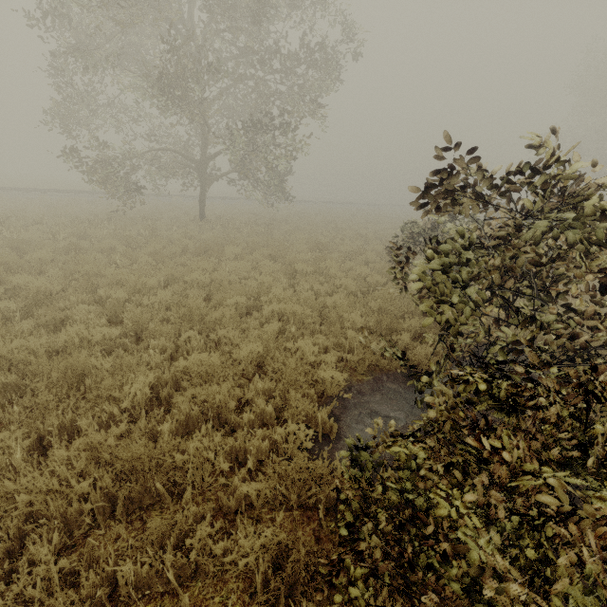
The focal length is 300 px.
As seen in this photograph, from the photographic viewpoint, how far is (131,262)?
31.9ft

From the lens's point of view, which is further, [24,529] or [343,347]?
[343,347]

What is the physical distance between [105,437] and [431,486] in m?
3.04

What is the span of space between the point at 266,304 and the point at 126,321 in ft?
9.33

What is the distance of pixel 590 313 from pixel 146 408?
5.58 m

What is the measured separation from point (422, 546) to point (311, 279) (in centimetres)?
702

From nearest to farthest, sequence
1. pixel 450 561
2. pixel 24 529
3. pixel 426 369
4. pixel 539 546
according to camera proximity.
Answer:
pixel 539 546 < pixel 450 561 < pixel 24 529 < pixel 426 369

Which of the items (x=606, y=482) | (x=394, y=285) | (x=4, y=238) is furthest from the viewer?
(x=4, y=238)

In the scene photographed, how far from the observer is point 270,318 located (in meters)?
6.61

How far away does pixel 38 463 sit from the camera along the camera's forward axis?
10.5 ft

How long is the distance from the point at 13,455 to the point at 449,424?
4039mm

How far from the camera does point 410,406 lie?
482cm

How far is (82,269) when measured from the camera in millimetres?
7812

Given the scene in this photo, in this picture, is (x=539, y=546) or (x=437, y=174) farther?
(x=437, y=174)

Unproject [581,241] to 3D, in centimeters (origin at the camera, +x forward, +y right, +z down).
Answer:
(289, 265, -59)

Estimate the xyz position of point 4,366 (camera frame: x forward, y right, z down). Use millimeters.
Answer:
(4285, -4225, 891)

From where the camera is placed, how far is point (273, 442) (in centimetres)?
375

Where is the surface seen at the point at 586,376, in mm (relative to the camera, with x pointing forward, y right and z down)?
(1405, 1311, 336)

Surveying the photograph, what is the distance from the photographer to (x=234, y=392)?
3955 mm

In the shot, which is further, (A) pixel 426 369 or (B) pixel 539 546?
(A) pixel 426 369

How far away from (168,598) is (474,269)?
13.6 feet

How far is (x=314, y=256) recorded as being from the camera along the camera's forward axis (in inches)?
488
